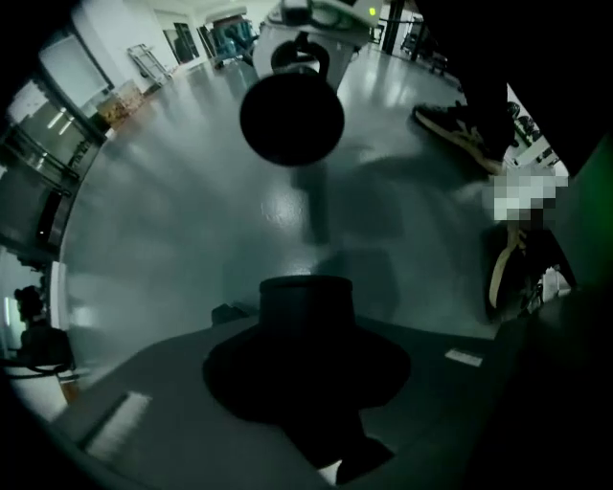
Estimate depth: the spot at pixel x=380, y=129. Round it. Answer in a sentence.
The spot at pixel x=380, y=129 lies at roughly 23 centimeters from the camera.
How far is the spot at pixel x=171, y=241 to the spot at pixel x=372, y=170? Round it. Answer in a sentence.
The real-world distance between the spot at pixel x=171, y=241 and the spot at pixel x=372, y=170 is approximately 33 centimeters.
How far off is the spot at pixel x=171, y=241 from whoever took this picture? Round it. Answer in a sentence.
The spot at pixel x=171, y=241 lies at roughly 18 centimeters from the camera.
